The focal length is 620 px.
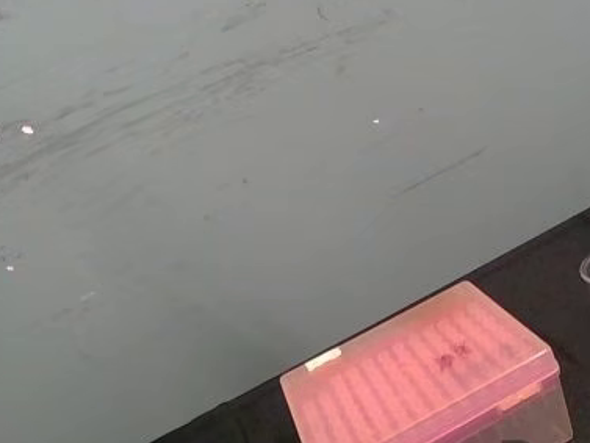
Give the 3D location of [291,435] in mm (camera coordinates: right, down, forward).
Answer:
(-1, 133, 384)

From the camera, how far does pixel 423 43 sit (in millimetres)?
633

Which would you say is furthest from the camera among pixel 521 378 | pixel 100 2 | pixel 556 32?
pixel 556 32

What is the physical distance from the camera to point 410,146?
0.658 metres

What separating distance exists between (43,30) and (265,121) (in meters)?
0.207

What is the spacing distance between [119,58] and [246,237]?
20.6cm

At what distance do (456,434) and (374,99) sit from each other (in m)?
0.437

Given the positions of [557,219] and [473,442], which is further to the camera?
[557,219]

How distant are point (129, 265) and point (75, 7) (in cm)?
24.0

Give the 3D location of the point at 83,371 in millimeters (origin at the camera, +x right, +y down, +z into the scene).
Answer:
(-212, 153, 649)

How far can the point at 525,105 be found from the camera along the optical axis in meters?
0.676

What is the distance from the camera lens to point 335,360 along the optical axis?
0.336 metres

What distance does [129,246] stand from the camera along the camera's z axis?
2.044 feet

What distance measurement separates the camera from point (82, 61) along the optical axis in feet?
1.876

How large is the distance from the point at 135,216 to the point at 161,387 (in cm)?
18.8

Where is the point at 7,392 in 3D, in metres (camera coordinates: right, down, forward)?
(-0.283, 0.169, 0.639)

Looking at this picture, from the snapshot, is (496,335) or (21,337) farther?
(21,337)

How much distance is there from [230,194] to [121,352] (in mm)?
198

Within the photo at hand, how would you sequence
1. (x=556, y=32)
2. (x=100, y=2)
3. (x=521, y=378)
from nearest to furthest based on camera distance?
(x=521, y=378) < (x=100, y=2) < (x=556, y=32)

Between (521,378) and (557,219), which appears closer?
(521,378)

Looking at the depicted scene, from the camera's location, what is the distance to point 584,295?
1.197 feet

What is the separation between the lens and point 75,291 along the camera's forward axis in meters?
0.625

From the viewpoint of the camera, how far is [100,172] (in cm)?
59.9
